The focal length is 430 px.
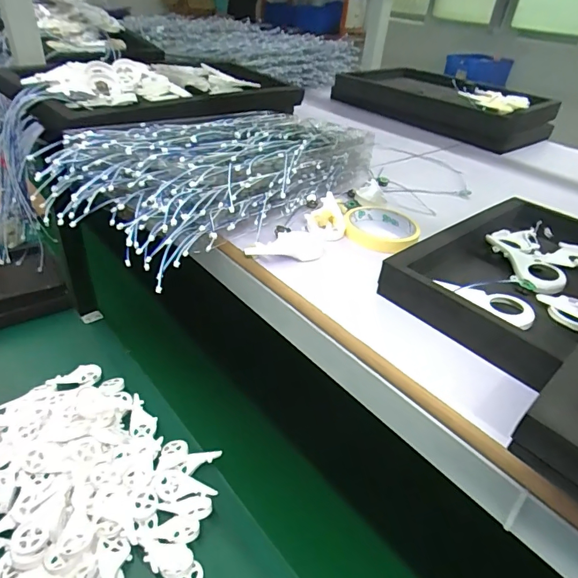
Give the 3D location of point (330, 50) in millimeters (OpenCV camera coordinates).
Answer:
(115, -667, 1197)

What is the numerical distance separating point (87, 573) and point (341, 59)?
129.7 centimetres

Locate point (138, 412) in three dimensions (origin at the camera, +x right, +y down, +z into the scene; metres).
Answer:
(-0.279, 0.228, 0.791)

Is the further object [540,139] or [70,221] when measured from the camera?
[540,139]

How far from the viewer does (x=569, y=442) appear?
20.9 centimetres

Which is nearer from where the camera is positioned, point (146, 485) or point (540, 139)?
point (146, 485)

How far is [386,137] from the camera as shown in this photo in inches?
32.63

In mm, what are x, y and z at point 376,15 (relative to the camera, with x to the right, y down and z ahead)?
(250, -785, 1225)

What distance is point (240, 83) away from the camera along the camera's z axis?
80.1cm

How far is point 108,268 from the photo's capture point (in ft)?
4.19

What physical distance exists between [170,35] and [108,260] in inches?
28.16

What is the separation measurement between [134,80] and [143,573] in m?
0.76

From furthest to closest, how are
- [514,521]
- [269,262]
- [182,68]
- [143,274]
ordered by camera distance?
[143,274] → [182,68] → [269,262] → [514,521]

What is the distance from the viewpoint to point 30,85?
1.963ft

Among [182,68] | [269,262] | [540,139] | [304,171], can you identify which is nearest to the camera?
[269,262]

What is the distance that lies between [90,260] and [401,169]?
0.95m

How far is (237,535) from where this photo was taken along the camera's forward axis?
636 millimetres

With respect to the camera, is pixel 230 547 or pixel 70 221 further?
pixel 230 547

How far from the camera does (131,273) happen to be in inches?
50.06

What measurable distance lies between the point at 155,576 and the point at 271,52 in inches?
42.06

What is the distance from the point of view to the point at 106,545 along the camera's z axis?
596 millimetres

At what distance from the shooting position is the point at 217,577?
1.959ft

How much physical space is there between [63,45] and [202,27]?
0.69 m
